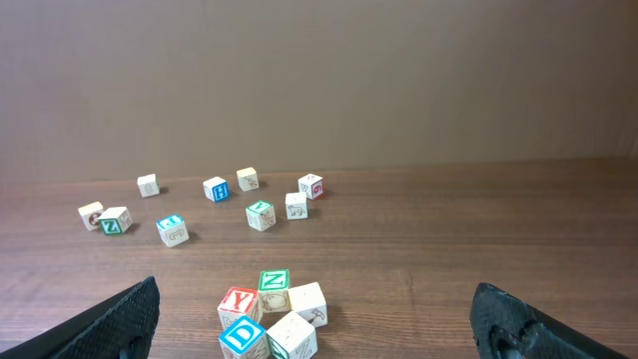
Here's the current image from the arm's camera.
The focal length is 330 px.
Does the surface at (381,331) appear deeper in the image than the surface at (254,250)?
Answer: No
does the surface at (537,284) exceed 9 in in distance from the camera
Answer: Yes
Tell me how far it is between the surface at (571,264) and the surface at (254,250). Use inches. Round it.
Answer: 15 in
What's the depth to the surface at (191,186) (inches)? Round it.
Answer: 24 in
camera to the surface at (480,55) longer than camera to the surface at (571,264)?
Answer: Yes
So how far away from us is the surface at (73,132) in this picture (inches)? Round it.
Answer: 25 in
